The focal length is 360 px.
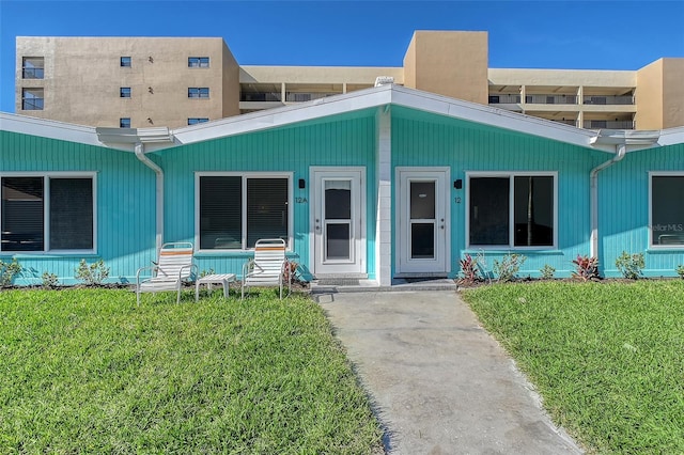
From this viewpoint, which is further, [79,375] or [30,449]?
[79,375]

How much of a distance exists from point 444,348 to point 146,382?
303cm

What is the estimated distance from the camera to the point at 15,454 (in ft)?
7.79

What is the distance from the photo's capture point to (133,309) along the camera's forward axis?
5215mm

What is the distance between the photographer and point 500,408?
9.87 ft

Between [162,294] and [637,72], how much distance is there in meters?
46.5

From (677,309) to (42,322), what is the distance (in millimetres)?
8503

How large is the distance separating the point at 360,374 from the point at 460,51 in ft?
112

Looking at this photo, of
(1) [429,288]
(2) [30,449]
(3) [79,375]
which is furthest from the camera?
(1) [429,288]

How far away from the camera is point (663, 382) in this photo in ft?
10.2

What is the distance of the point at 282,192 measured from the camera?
23.6ft

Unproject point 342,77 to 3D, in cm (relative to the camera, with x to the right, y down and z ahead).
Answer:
(5, -1353, 3288)

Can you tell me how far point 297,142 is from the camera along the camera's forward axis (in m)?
7.14

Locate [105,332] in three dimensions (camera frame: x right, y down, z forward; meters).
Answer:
(-2.78, 1.24, 4.29)

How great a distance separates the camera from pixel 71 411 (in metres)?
2.79

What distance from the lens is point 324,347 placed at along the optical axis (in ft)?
12.9

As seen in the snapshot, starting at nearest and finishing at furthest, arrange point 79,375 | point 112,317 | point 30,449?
point 30,449
point 79,375
point 112,317

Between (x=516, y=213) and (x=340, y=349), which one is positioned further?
(x=516, y=213)

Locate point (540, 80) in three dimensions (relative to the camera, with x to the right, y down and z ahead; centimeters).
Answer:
(1891, -1402, 3481)

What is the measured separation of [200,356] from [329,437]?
5.82 ft

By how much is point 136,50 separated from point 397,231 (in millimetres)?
35117

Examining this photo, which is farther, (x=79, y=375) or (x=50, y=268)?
(x=50, y=268)

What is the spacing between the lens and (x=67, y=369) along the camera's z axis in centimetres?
345
